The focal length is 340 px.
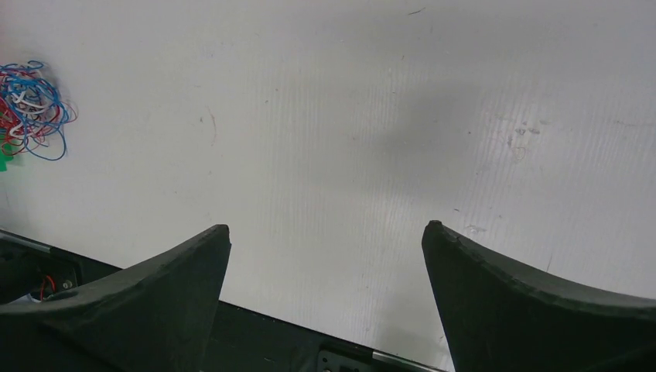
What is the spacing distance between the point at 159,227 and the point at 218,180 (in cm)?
12.5

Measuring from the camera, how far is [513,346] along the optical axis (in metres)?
0.077

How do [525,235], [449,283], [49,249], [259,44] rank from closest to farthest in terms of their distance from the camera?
[449,283] < [525,235] < [259,44] < [49,249]

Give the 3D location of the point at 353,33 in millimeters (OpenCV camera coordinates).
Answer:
(26, -135, 296)

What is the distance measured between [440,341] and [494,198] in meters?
0.166

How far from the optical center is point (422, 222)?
32.1cm

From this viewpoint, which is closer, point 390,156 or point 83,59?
point 390,156

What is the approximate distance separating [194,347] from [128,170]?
0.397 m

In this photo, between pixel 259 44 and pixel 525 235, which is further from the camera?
pixel 259 44

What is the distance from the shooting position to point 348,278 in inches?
14.39

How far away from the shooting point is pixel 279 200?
1.212 ft

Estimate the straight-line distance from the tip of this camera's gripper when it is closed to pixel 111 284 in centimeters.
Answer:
8.5

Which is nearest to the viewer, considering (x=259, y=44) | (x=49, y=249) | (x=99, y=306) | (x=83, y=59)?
(x=99, y=306)

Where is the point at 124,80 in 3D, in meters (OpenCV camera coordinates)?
(-0.238, -0.126, 0.396)

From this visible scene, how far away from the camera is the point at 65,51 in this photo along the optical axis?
41.6 cm

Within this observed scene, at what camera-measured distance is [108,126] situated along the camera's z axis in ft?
1.395

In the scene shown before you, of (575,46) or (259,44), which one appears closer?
(575,46)

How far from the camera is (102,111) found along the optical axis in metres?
0.423

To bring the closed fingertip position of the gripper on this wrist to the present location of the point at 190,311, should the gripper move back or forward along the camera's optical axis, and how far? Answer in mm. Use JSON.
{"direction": "back", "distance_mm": 44}

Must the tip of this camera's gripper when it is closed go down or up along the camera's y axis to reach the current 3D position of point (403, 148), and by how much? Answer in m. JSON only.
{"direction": "up", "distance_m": 0.053}

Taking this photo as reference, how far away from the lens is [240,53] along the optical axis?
1.107ft

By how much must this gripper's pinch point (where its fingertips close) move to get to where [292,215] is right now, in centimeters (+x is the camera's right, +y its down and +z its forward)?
(-3.4, 1.4, 21.9)

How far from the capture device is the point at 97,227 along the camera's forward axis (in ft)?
1.597

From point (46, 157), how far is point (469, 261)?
23.35 inches

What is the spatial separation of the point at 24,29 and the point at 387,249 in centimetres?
52.7

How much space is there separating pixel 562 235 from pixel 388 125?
0.178m

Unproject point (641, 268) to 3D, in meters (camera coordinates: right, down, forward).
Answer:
(0.262, 0.068, 0.269)
